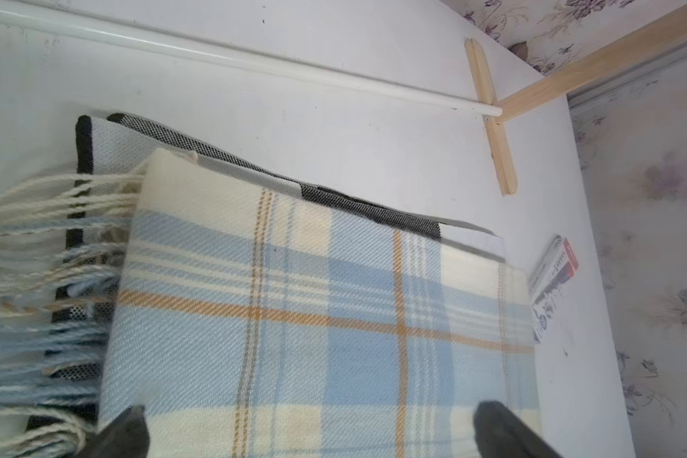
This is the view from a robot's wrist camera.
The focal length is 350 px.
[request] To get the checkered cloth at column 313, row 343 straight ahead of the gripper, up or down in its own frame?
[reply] Down.
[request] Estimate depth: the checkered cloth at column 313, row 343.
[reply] 25.8 cm.
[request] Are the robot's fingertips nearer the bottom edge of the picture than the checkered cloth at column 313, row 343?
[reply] Yes.
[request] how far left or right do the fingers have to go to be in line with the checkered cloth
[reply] Left by 0.2 cm.
